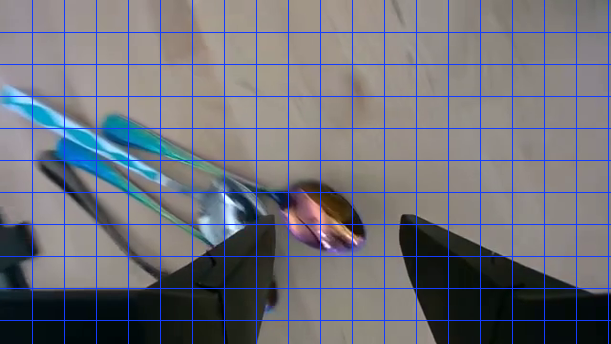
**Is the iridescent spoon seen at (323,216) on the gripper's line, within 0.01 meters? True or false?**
false

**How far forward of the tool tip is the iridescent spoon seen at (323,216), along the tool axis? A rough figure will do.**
around 0.05 meters

